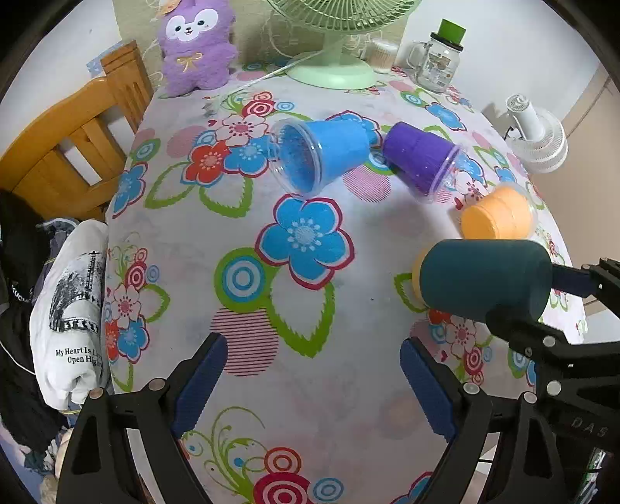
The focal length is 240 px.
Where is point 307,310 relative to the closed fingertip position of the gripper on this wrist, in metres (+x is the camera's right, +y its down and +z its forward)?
(-0.004, -0.002, 0.061)

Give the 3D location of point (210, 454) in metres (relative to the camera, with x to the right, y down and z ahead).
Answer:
(-0.086, 0.154, 0.141)

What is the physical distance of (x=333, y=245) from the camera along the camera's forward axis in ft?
0.700

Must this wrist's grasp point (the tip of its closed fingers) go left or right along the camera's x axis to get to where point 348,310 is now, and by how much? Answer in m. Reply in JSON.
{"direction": "right", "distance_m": 0.030}

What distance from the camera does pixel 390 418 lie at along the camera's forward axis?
0.165 m

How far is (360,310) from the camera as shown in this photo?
195mm

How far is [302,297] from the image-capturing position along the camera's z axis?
7.69 inches

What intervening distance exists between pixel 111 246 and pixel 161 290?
0.316 ft

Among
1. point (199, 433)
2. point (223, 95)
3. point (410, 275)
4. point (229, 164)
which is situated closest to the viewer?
point (199, 433)

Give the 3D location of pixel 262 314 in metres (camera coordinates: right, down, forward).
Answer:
(-0.040, 0.036, 0.188)

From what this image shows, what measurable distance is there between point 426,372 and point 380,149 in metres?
0.270

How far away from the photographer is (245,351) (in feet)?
0.579

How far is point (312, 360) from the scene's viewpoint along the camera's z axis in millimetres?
179

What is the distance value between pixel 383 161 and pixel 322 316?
19.8cm

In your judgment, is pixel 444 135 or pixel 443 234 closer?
pixel 443 234

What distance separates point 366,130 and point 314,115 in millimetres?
75

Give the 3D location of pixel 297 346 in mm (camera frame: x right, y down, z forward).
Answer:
(-11, 60, 181)

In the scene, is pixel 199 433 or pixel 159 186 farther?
pixel 159 186

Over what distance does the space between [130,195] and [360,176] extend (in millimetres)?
276

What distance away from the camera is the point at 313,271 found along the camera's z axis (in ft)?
0.667

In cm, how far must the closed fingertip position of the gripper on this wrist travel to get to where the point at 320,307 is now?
6.4

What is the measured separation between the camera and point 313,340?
0.604ft

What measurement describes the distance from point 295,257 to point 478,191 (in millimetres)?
273

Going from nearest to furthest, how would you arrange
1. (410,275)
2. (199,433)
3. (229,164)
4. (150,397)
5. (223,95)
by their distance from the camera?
1. (150,397)
2. (199,433)
3. (410,275)
4. (229,164)
5. (223,95)

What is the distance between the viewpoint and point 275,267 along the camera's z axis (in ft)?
0.663

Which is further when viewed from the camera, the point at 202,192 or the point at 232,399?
the point at 202,192

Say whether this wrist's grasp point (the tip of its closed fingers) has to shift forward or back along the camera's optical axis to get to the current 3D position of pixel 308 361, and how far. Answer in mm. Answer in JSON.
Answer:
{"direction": "forward", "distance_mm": 47}
